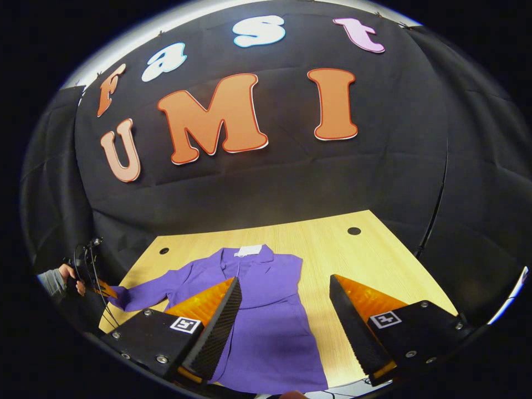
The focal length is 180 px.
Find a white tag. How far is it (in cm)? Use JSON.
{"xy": [249, 250], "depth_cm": 61.2}
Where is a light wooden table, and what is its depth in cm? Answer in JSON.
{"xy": [366, 260], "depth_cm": 48.5}
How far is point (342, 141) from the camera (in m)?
0.54
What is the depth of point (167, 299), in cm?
40.1
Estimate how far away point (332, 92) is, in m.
0.43
